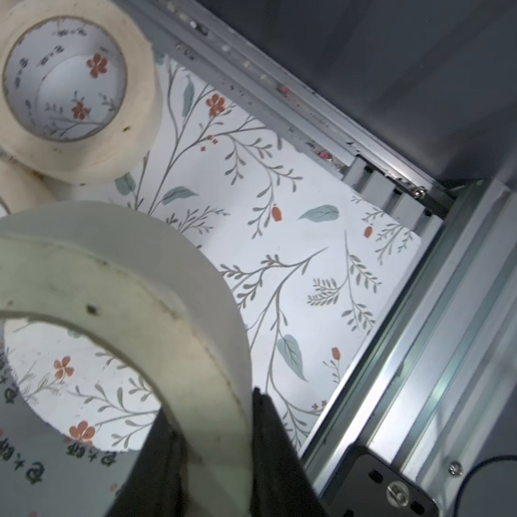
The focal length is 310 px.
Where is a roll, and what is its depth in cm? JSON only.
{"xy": [66, 87], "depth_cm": 24.3}
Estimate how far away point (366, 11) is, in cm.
19.6
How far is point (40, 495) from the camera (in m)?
0.109
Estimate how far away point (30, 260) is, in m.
0.068
